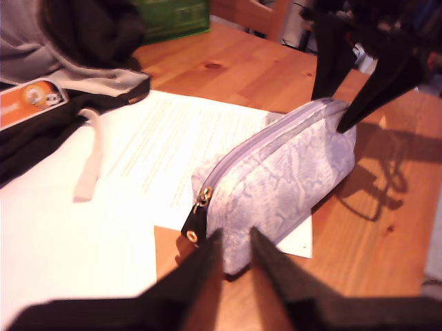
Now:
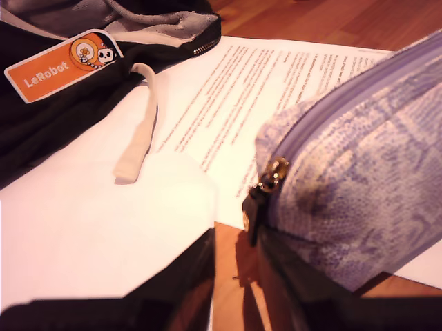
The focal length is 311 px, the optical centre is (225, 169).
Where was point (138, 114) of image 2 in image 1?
[86, 148]
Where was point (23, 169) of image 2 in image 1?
out of view
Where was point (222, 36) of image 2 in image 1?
[151, 90]
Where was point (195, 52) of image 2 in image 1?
[129, 101]
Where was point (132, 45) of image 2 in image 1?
[77, 93]
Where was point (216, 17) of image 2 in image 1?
[147, 76]
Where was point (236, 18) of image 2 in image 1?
[161, 76]
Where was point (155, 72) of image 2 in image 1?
[99, 116]
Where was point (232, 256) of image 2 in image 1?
[168, 245]
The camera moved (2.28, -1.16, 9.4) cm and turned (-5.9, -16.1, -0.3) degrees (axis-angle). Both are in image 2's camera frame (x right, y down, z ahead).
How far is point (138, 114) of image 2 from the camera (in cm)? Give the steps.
Same point in image 1: (86, 148)
Lens distortion: small
Without the rotation = (86, 148) rotated by (5.9, 16.1, 0.3) degrees = (181, 118)
Disparity in x = 181 - 138 = 43 px
Pixels from centre = 181 - 225 = -44 px
Depth = (focal length * move right - pixels from centre * move ahead) / disparity = (311 * 2.28 - (-44) * 9.4) / 43 = (709.08 - (-413.6)) / 43 = 1122.68 / 43 = 26.1 cm
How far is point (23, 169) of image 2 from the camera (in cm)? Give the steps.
Same point in image 1: out of view, so can't triangulate
Depth ~ 23.2 cm
